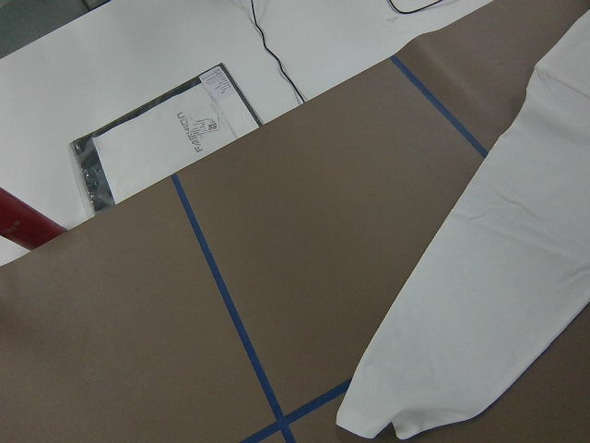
### Camera distance of the spot at (393, 422) (inches)?
about 18.3 inches

### I'm trying to figure out if the spot at (213, 148) or the spot at (258, 306) is closer to the camera. Which?
the spot at (258, 306)

### When you look at this photo, can you tell me which of the two, the spot at (499, 365) or the spot at (427, 98), is positioned farther away from the camera that took it?
the spot at (427, 98)

### More than 30 inches between the camera and the spot at (530, 257)? True or false?
false

### Compute the depth of the spot at (507, 139) in camera coordinates. (in inches)
about 23.3 inches

